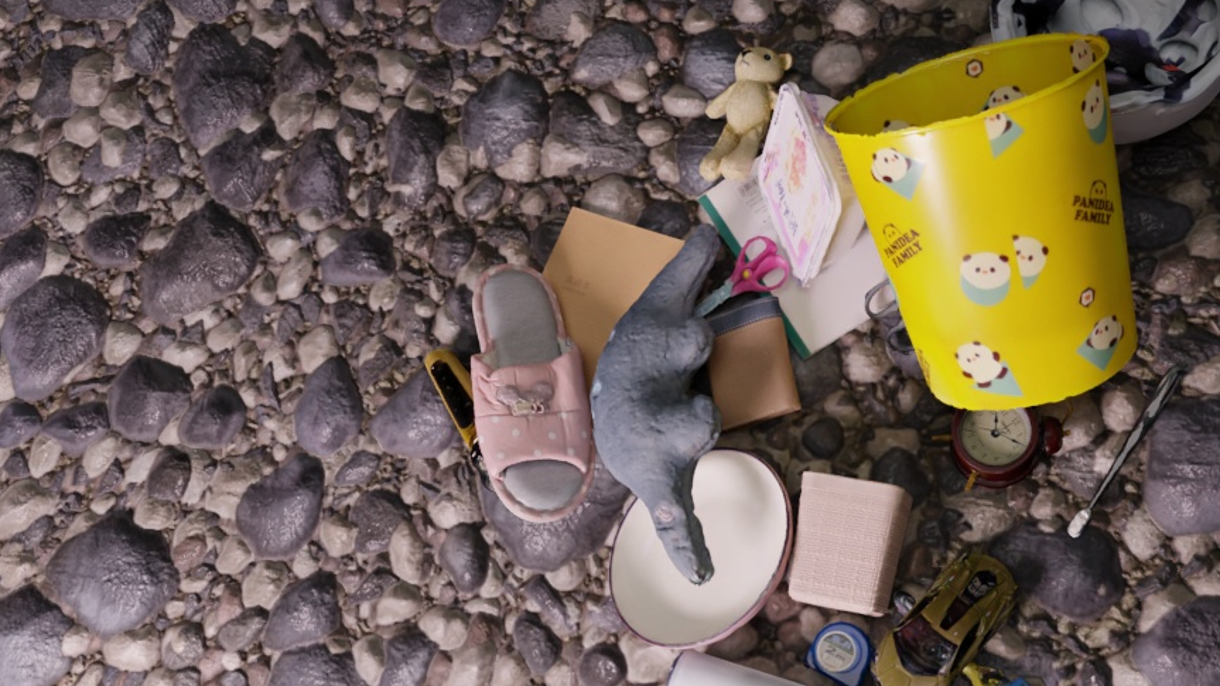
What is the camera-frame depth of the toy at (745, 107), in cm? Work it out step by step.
Edge pixels: (763, 47), (712, 183)
Physical span across the line of sight ≈ 14.5 cm
Apparent span = √((763 − 712)² + (183 − 47)²) = 145 px
Focal length ≈ 1300 px
Distance from the camera = focal length × physical span / apparent span = 1300 × 14.5 / 145 = 130.0 cm
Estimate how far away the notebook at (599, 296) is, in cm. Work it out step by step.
Edge pixels: (683, 241), (588, 382)
Physical span across the line of sight ≈ 17.0 cm
Apparent span = √((683 − 588)² + (382 − 241)²) = 170 px
Distance from the camera = focal length × physical span / apparent span = 1300 × 17.0 / 170 = 130.0 cm
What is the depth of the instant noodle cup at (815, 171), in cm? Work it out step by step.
Edge pixels: (783, 84), (824, 267)
Physical span across the line of sight ≈ 17.3 cm
Apparent span = √((824 − 783)² + (267 − 84)²) = 188 px
Distance from the camera = focal length × physical span / apparent span = 1300 × 17.3 / 188 = 119.6 cm
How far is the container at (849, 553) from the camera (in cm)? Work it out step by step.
Edge pixels: (857, 479), (836, 611)
Physical span across the line of sight ≈ 11.7 cm
Apparent span = √((857 − 836)² + (611 − 479)²) = 134 px
Distance from the camera = focal length × physical span / apparent span = 1300 × 11.7 / 134 = 113.5 cm
